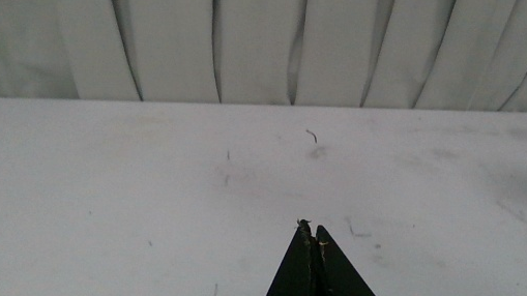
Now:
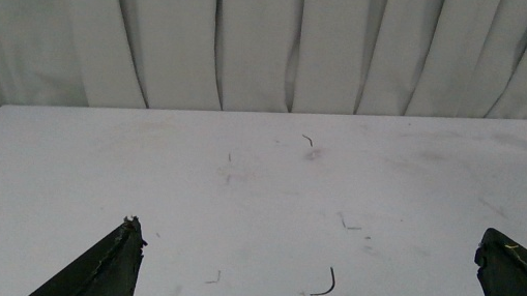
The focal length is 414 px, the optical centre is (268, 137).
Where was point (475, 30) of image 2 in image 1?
[494, 18]
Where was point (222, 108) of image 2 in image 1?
[220, 100]
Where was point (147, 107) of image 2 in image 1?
[141, 99]
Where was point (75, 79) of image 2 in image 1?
[63, 70]
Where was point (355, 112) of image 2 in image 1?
[362, 105]
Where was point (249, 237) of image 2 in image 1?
[248, 245]
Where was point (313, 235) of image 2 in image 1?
hidden
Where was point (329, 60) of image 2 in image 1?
[335, 50]
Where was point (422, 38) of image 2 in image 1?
[436, 27]
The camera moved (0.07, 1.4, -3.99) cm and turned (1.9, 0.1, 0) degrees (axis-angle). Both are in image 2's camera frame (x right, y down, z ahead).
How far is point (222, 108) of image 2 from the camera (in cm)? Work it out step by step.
Match in image 1: (220, 100)
Lens distortion: small
Corrected for the turn = (220, 100) rotated by (-1.9, -0.1, 0) degrees = (219, 114)
Shift in y = 114 − 108 = 6 px, too small to triangulate
Depth ≈ 69.7 cm
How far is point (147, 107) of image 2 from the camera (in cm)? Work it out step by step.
Match in image 1: (141, 99)
Lens distortion: small
Corrected for the turn = (141, 99) rotated by (-1.9, -0.1, 0) degrees = (141, 113)
Shift in x = 141 − 147 = -6 px, too small to triangulate
Depth ≈ 69.3 cm
